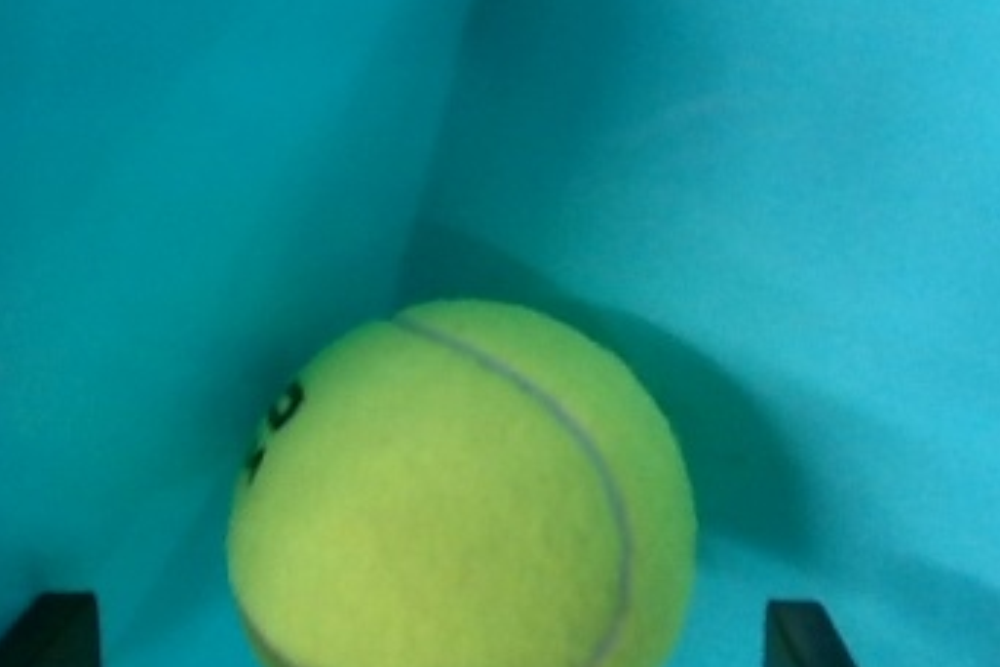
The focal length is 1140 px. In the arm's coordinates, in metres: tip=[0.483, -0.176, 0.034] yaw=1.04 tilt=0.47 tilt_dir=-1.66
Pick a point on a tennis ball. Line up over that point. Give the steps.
Tennis ball: at (466, 528)
Spot straight below the gripper: (441, 624)
Offset right in the image ≈ 0.009 m
Offset up in the image ≈ 0.023 m
Image right, in the arm's axes = (cos(yaw), sin(yaw)) = (cos(1.04), sin(1.04)) = (0.506, 0.862)
Image up, in the arm's axes = (-sin(yaw), cos(yaw)) = (-0.862, 0.506)
Move = offset right × image right + offset up × image up = 0.009 × (0.506, 0.862) + 0.023 × (-0.862, 0.506) = (-0.015, 0.019) m
New position = tip + move = (0.483, -0.176) + (-0.015, 0.019) = (0.468, -0.157) m
Length of the move = √((-0.015)² + 0.019²) = 0.024 m
Lined up before moving (within 0.02 m)? 0.024 ≥ 0.02, so no
